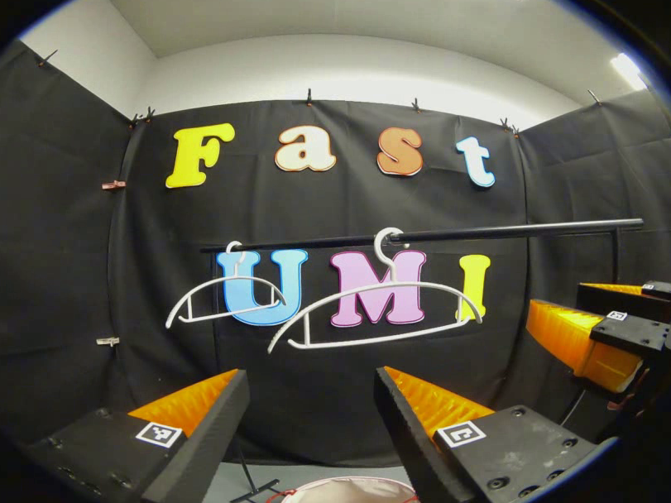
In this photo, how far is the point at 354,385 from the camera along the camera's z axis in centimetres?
91.7

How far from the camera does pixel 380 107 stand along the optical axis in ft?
3.269

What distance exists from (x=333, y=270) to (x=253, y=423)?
0.835 m

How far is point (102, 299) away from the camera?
0.773m

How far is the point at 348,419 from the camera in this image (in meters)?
0.901

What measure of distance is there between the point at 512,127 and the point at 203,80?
1.639 metres

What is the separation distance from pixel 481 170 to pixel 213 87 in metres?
1.348

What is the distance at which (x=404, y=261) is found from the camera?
3.143 ft

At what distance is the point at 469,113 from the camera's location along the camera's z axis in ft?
3.471

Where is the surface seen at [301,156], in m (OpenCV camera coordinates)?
(-0.126, -0.419, 0.964)

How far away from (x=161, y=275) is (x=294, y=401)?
0.790m

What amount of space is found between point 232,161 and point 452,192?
0.900m

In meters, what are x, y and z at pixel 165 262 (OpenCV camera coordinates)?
(-0.669, 0.051, 0.893)

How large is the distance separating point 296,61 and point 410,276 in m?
1.299

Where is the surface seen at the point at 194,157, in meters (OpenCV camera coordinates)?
(-0.577, -0.450, 0.927)

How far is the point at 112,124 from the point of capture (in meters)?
0.801

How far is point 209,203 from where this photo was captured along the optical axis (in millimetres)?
928

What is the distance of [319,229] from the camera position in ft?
3.130
